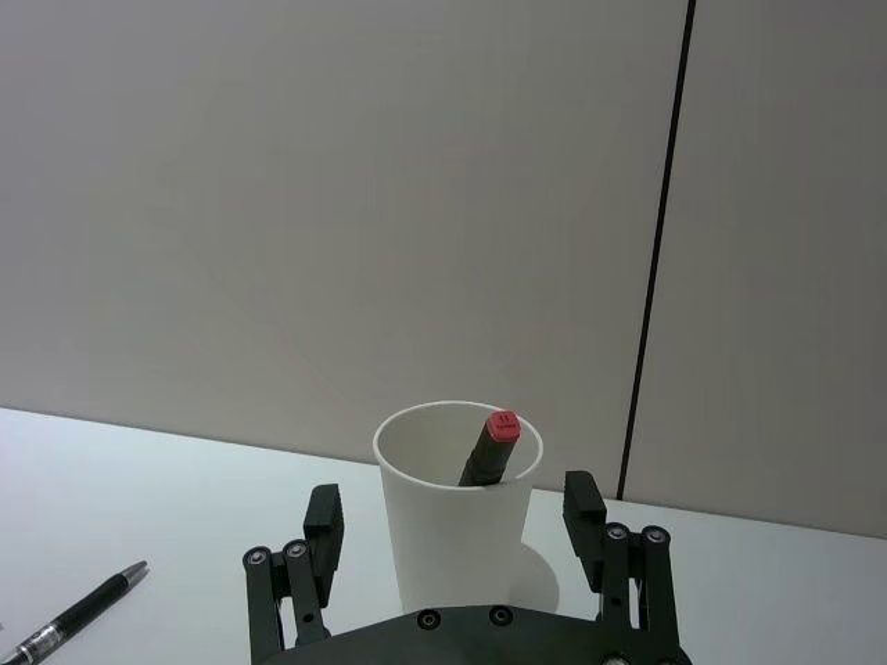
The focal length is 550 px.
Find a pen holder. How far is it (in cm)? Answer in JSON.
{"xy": [453, 534], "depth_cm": 25.3}
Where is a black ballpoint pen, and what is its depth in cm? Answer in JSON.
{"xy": [85, 610], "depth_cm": 30.9}
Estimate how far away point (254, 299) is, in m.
0.44
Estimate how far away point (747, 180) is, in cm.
32.3
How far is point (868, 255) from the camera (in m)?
0.32
